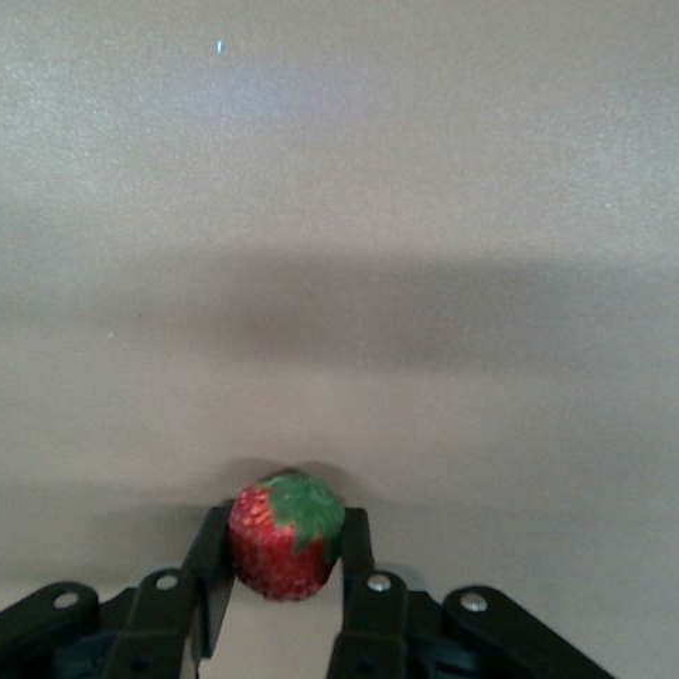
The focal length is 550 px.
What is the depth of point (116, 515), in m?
0.160
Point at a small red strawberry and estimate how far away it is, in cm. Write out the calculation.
Position in the image: (286, 519)
Edges: (275, 598), (293, 472)
Size in the image = √((293 − 275)² + (598 − 472)²) = 127 px
Physical size ≈ 3.3 cm
Distance = focal length × physical size / size in the image = 550 × 3.3 / 127 = 14.3 cm
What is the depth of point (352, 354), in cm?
15.3
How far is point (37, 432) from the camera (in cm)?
15.3
